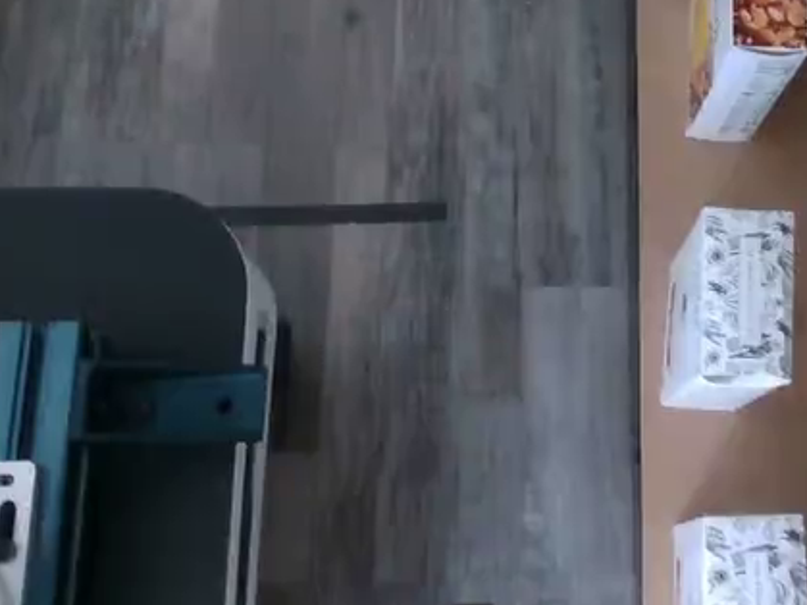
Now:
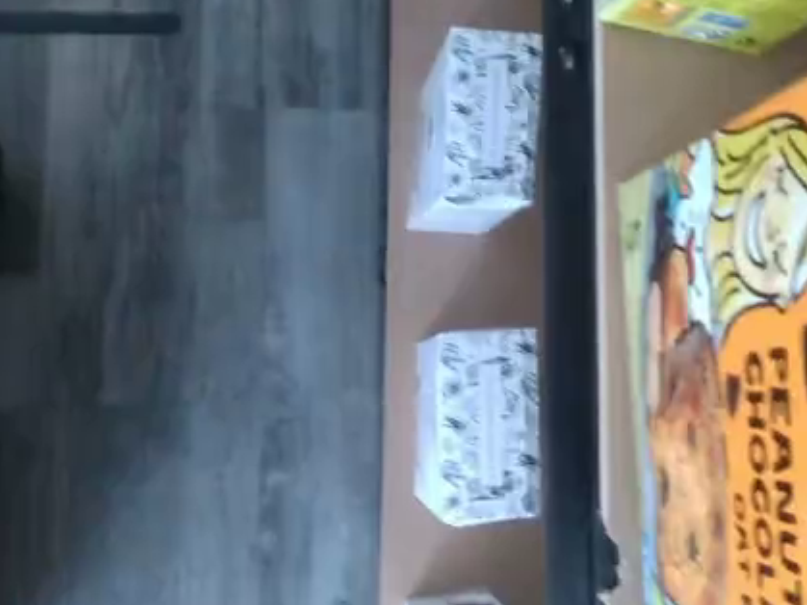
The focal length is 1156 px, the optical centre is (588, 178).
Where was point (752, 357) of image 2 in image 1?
out of view
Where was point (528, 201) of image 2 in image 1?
[787, 380]
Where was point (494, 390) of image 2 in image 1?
[762, 580]
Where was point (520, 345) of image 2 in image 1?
[787, 533]
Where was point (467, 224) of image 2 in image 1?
[722, 401]
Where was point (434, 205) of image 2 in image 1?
[690, 383]
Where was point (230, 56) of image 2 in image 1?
[489, 240]
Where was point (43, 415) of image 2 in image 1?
[321, 590]
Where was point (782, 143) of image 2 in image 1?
out of view
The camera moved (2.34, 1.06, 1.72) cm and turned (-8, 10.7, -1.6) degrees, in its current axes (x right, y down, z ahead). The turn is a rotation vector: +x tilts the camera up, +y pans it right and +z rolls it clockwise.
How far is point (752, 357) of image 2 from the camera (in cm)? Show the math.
In image 1: out of view, so can't triangulate
Depth by eye ≈ 21.7 cm
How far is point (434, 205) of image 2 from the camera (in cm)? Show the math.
In image 1: (690, 383)
Lens distortion: small
With the camera's turn undone = (690, 383) rotated by (8, -10.7, 1.6) degrees = (470, 219)
Shift in x = 470 − 434 = 36 px
Pixels from centre = 470 − 588 = -118 px
Depth = (focal length × move right − pixels from centre × move ahead) / shift = (1156 × 2.34 − (-118) × 1.72) / 36 = (2705.04 − (-202.96)) / 36 = 2908 / 36 = 80.8 cm
